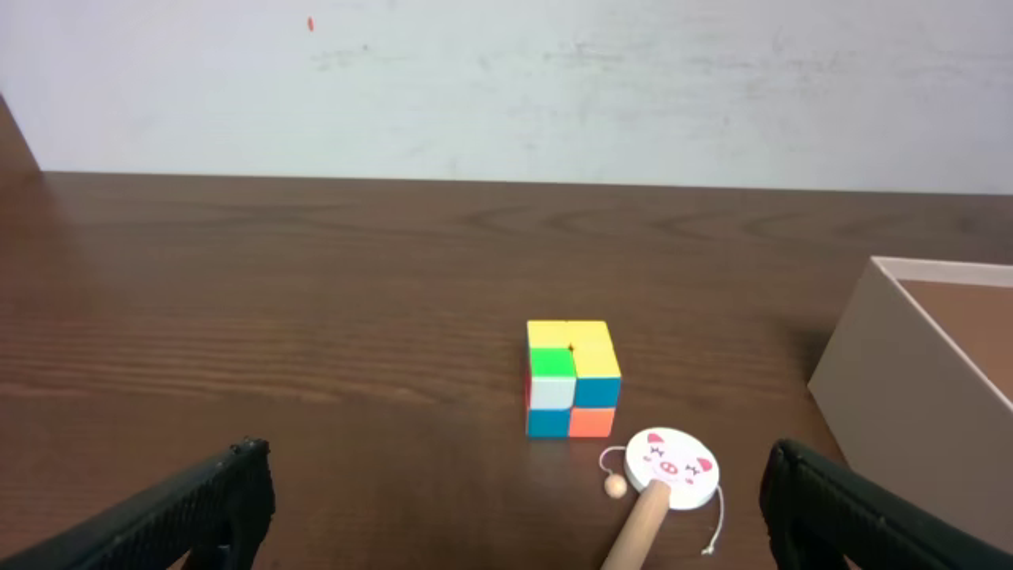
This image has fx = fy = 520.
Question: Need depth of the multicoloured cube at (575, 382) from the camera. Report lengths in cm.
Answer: 28.0cm, roughly.

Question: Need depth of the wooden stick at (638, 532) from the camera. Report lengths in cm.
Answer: 24.5cm, roughly.

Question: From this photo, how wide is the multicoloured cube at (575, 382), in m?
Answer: Approximately 0.050m.

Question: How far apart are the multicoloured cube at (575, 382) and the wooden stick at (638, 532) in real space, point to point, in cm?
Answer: approx 7.9cm

